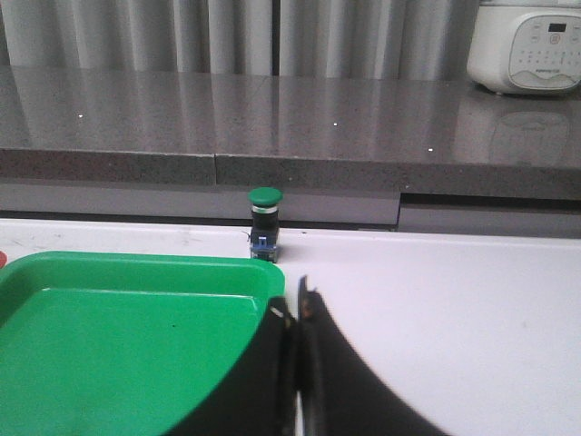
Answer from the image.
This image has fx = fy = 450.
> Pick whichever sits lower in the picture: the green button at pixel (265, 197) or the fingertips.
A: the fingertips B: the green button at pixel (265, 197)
A: the fingertips
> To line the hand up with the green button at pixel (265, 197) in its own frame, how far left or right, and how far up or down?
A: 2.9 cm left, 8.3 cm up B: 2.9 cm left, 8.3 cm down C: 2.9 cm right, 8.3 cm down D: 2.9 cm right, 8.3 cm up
B: 2.9 cm left, 8.3 cm down
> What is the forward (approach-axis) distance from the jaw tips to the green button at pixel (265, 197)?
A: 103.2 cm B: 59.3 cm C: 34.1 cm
C: 34.1 cm
